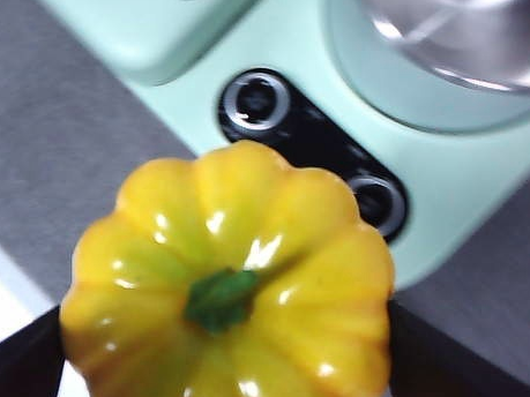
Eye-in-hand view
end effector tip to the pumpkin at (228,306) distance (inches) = 0.7
